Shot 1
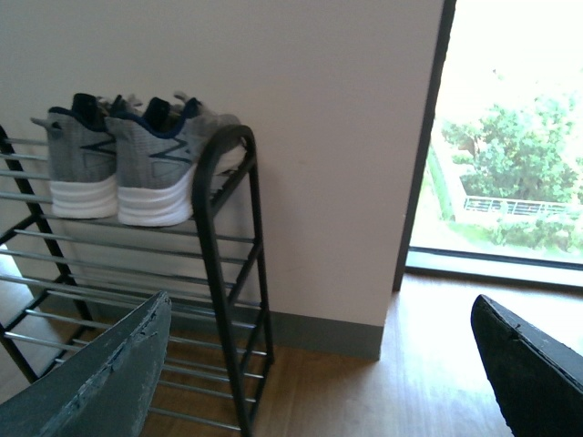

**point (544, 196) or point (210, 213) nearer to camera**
point (210, 213)

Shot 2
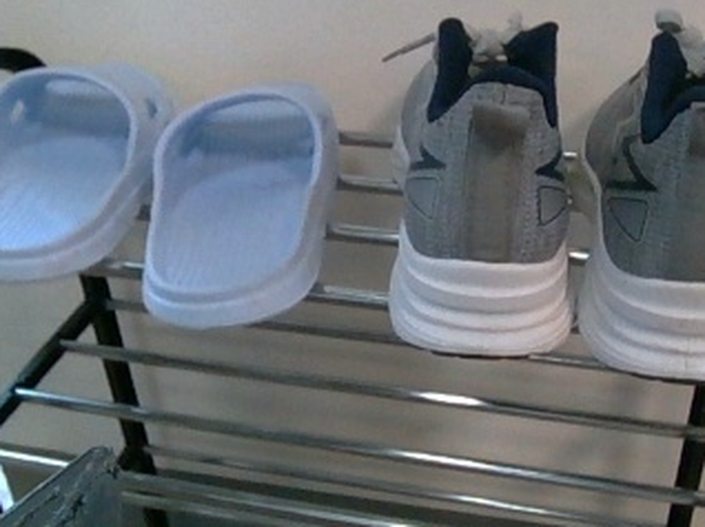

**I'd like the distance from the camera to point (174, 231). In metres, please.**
0.477

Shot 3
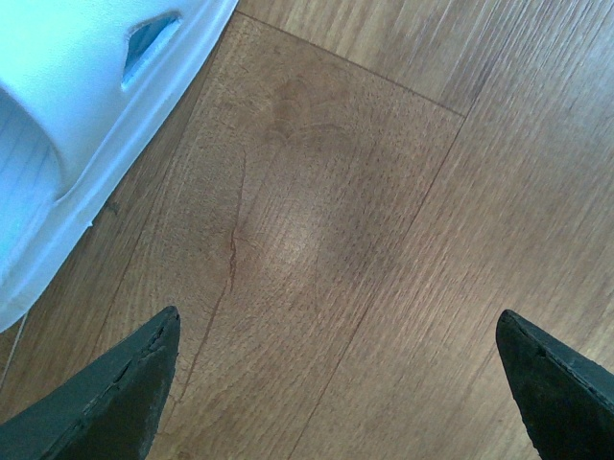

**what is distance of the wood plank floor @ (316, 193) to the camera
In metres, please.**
0.158

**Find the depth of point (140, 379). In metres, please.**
0.077

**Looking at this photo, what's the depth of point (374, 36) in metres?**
0.150

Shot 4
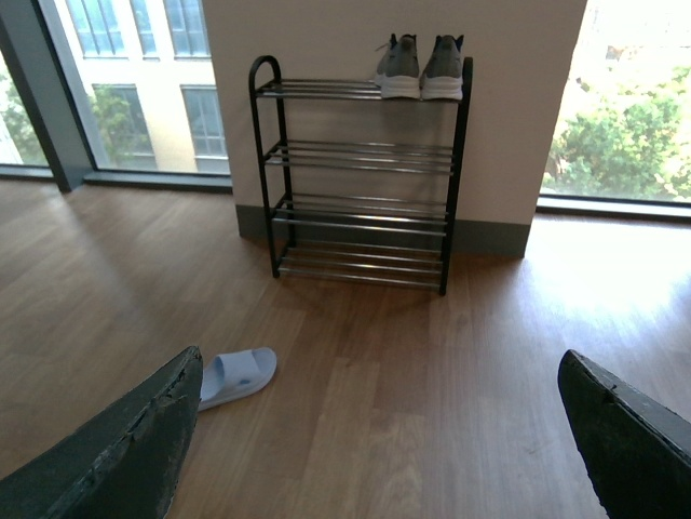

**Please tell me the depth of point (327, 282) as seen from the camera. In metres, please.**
1.183

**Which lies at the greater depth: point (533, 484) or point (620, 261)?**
point (620, 261)

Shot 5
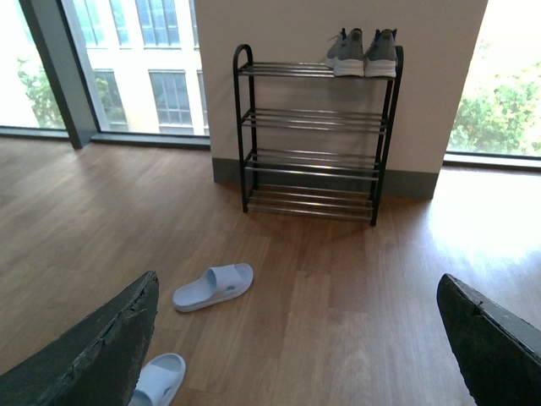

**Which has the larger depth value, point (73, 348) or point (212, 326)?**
point (212, 326)

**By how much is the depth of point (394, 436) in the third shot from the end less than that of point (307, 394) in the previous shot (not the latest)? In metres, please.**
0.693

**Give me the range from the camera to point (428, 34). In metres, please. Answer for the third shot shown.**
0.148

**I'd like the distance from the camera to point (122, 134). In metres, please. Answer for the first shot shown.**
0.369

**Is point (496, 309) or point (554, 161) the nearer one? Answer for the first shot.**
point (496, 309)

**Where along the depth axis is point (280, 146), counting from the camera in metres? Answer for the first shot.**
0.567

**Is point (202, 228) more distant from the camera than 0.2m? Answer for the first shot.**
Yes

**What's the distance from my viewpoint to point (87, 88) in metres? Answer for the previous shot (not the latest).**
1.703

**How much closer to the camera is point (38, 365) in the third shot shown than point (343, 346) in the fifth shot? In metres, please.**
0.602

